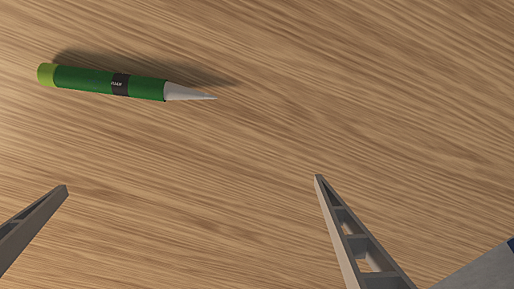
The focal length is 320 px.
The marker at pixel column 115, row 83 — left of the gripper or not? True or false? true
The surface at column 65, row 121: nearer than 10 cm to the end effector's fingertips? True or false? false
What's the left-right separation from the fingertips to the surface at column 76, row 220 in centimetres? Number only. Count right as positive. -15.4
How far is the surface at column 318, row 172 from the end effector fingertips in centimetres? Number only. 15.8
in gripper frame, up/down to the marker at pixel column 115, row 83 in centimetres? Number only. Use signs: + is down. -2.1
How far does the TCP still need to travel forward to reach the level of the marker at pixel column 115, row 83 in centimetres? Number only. 9.3
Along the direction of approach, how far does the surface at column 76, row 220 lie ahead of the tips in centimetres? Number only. 15.3
